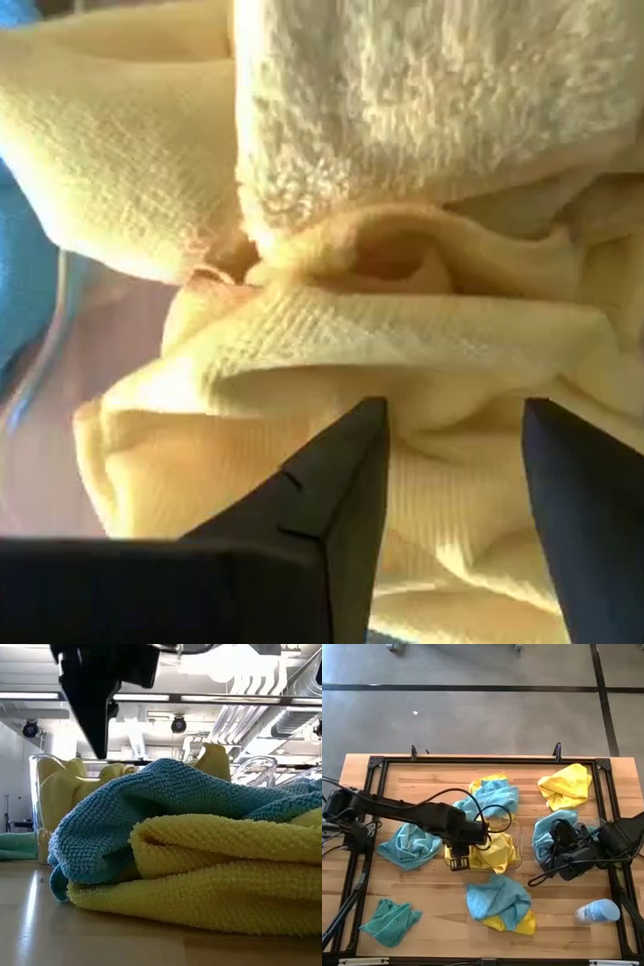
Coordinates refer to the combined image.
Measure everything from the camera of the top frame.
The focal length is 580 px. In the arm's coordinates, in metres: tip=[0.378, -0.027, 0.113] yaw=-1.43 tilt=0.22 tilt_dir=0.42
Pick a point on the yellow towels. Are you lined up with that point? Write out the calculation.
Yellow towels: at (425, 340)
Where the gripper would land: (461, 400)
Error right in the picture ≈ -0.008 m
Error up in the picture ≈ 0.016 m
Picture right, in the arm's axes = (cos(yaw), sin(yaw)) = (cos(-1.43), sin(-1.43)) = (0.140, -0.990)
Picture up, in the arm's axes = (-sin(yaw), cos(yaw)) = (0.990, 0.140)
Move = error right * picture right + error up * picture up = -0.008 * (0.140, -0.990) + 0.016 * (0.990, 0.140) = (0.015, 0.010) m
Target = tip + move = (0.378, -0.027) + (0.015, 0.010) = (0.393, -0.017) m
Distance to move = sqrt(0.015^2 + 0.010^2) = 0.018 m
Lined up (within 0.02 m)? 0.018 < 0.02, so yes
